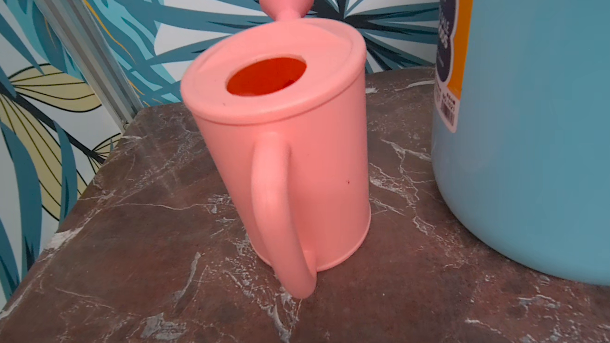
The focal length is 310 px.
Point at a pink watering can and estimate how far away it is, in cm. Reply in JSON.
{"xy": [281, 121], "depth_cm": 13.2}
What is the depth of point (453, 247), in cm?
20.9
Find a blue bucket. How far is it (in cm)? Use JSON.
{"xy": [595, 117], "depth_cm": 10.7}
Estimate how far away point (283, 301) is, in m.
0.205
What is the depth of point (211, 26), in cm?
38.3
